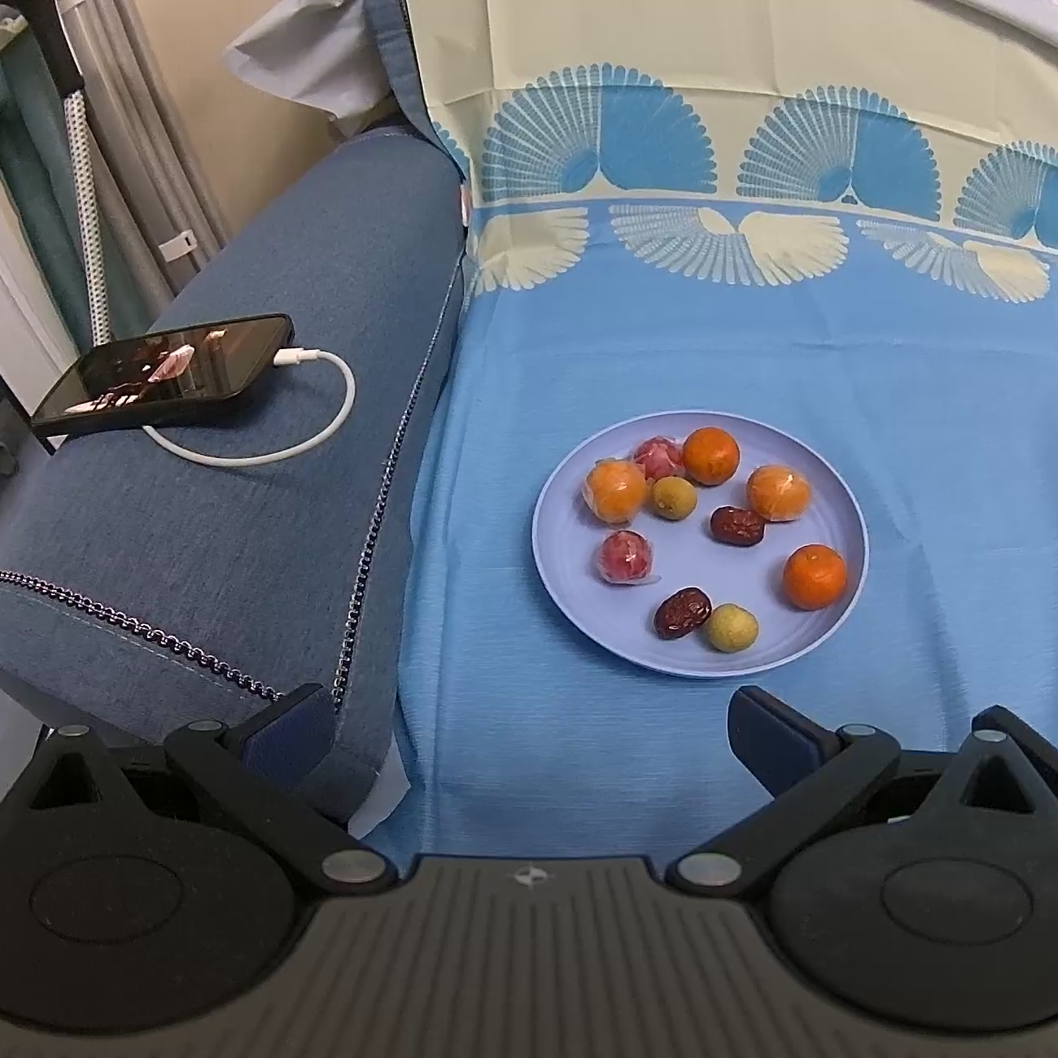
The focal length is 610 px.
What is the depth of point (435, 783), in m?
0.284
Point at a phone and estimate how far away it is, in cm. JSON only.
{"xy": [194, 373], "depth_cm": 26.3}
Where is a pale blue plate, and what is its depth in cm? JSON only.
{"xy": [614, 615], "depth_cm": 33.4}
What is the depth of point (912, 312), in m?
0.481
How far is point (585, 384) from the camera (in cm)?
47.2
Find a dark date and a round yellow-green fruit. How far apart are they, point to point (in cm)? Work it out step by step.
Dark date: at (686, 611), depth ≈ 31.3 cm
Round yellow-green fruit: at (732, 630), depth ≈ 30.0 cm
Difference across the image ≈ 2.4 cm
Depth difference = 31.3 − 30.0 = 1.3 cm
Total distance = √(difference across the image² + depth difference²) = √(2.4² + 1.3²) = 2.7 cm
